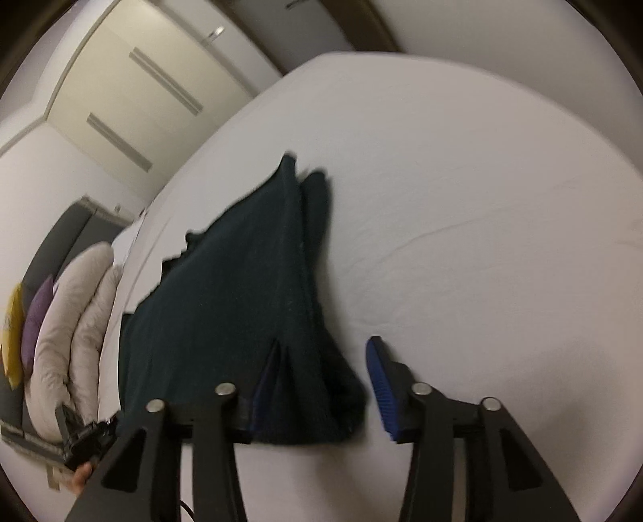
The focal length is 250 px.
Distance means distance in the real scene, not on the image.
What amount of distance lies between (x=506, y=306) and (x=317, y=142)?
247 millimetres

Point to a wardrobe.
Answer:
[140,80]

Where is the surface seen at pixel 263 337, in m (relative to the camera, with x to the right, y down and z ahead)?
(-0.036, 0.036, 0.143)

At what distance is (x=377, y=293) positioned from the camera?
4.85 inches

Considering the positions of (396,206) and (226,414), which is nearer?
(226,414)

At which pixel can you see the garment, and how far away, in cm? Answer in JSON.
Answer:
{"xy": [225, 305], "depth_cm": 17.4}

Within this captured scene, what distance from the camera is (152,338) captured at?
0.774 feet

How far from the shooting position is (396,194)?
14.6 cm

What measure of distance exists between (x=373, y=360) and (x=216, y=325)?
12.6 cm

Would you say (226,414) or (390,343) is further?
(390,343)

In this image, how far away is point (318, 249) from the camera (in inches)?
6.41

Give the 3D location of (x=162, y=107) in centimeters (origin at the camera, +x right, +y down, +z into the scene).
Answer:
(-130.2, -137.1, 131.7)

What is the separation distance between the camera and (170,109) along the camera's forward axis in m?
1.356

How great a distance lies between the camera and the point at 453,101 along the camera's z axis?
153 mm

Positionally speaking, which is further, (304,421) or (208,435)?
(304,421)

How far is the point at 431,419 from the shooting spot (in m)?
0.058

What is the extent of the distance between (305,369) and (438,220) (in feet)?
0.337

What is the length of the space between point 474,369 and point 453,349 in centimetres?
1.2

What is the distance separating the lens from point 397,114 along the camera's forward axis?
19.0 cm
